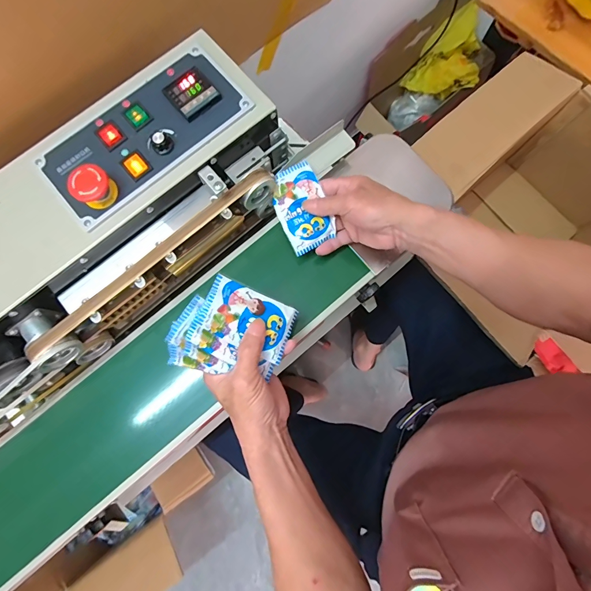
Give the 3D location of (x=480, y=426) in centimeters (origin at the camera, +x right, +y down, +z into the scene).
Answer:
(18.6, 13.2, 35.0)

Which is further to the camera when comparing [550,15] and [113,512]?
[550,15]

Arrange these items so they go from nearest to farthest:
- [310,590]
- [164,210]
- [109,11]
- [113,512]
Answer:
1. [310,590]
2. [164,210]
3. [113,512]
4. [109,11]

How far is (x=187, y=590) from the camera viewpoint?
3.203ft

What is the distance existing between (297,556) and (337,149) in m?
0.478

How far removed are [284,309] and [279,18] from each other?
0.527 m

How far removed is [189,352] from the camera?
353 millimetres

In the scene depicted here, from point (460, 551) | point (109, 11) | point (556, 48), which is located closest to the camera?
point (460, 551)

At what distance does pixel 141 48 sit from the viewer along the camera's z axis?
2.051 feet

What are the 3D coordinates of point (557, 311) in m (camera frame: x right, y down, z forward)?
(0.276, 0.017, 0.366)

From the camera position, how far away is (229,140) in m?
0.397

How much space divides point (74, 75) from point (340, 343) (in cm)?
88.6

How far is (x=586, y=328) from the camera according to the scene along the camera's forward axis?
358 millimetres

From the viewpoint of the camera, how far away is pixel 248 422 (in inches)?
14.03

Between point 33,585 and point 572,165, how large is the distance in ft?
5.306

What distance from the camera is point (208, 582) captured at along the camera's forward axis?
99.6 cm

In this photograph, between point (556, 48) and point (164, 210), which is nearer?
point (164, 210)

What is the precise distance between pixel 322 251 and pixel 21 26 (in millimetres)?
594

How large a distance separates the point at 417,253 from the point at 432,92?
0.819 metres

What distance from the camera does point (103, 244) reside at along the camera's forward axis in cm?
37.9

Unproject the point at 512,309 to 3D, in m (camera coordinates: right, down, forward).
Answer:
(0.247, 0.016, 0.396)

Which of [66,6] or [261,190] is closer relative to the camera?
[261,190]

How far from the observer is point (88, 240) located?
0.372 metres
